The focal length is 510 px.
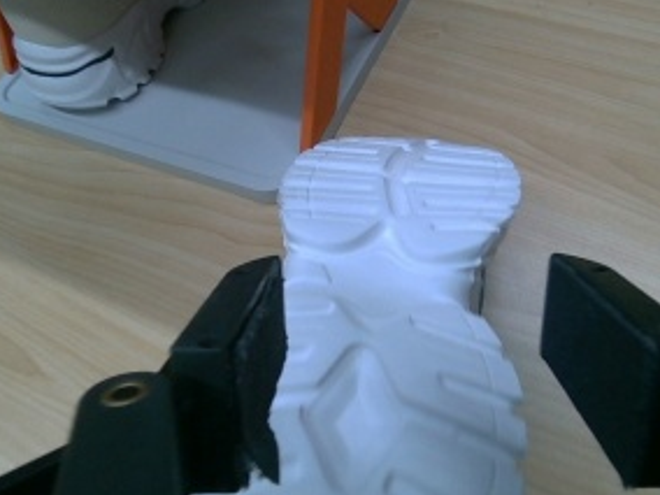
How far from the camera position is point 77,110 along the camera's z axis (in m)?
0.352

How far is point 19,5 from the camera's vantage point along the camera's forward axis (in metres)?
0.301

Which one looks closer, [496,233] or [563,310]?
[563,310]

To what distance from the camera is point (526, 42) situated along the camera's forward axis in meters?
0.325

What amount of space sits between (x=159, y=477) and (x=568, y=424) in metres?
0.211

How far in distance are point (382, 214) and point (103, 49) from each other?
23.5 centimetres

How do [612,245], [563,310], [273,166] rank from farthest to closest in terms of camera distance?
[273,166] > [612,245] > [563,310]

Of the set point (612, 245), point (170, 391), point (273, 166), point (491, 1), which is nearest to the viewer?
point (170, 391)

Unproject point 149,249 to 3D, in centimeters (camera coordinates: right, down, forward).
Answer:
(-10.2, 0.1, 29.8)

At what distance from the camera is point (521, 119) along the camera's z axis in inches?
11.69

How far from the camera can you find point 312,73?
10.74 inches

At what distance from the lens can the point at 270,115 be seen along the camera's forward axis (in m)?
0.320

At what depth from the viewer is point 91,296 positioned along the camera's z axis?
29.0 centimetres

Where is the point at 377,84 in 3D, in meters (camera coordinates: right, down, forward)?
(0.032, -0.106, 0.329)

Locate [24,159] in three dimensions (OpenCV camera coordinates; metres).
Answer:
(-0.200, -0.058, 0.350)

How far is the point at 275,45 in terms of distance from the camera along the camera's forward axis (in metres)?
0.352

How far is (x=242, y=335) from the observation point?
77 mm

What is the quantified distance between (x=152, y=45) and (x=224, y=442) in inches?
13.38

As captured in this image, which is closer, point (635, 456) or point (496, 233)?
point (635, 456)

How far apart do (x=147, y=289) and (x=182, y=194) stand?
63mm

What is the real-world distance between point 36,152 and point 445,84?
0.893 feet

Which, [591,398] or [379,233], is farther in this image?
[379,233]

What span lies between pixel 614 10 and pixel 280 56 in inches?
8.97
